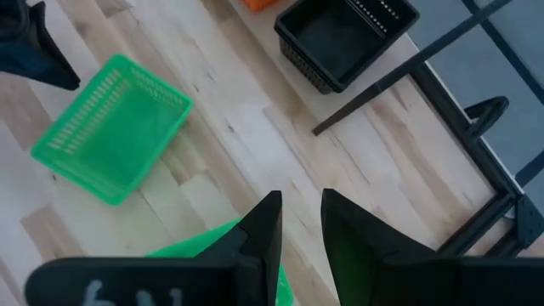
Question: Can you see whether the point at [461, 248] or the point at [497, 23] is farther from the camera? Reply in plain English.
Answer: The point at [497, 23] is deeper.

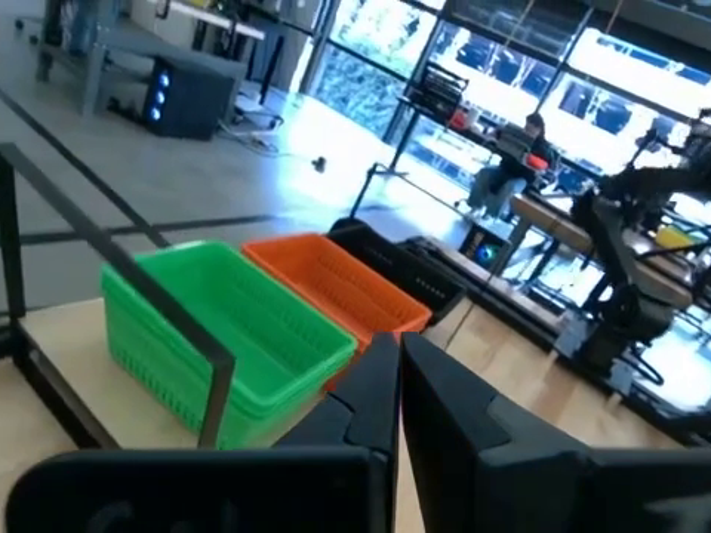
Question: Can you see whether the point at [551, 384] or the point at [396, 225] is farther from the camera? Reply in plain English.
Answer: The point at [396, 225] is deeper.

